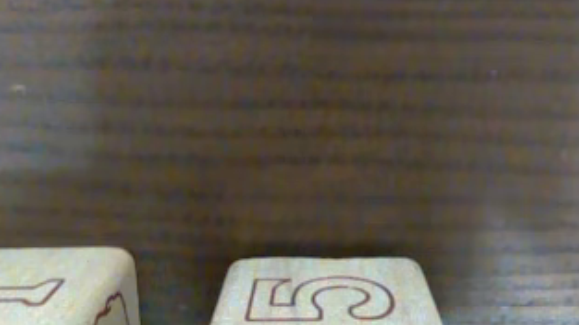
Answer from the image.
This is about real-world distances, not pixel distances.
### What distance separates the spot at pixel (x=496, y=218) from the spot at pixel (x=13, y=152)?
The spot at pixel (x=496, y=218) and the spot at pixel (x=13, y=152) are 7.7 cm apart.

### Distance, the spot at pixel (x=180, y=96) to the spot at pixel (x=491, y=311)?
The spot at pixel (x=180, y=96) and the spot at pixel (x=491, y=311) sit about 6.2 cm from each other.

### Let me know whether the spot at pixel (x=431, y=220) is farther from the camera than 8 cm. Yes or no?
yes

### Estimate the true distance between the spot at pixel (x=50, y=174) and the spot at pixel (x=474, y=233).
The spot at pixel (x=50, y=174) and the spot at pixel (x=474, y=233) are 6.8 cm apart.

### What depth does the camera see the spot at pixel (x=50, y=174) at?
The distance between the lens and the spot at pixel (x=50, y=174) is 9.6 cm.

### What's the distance to the spot at pixel (x=491, y=311) from the camera position?
The z-distance from the camera to the spot at pixel (x=491, y=311) is 10.0 cm.

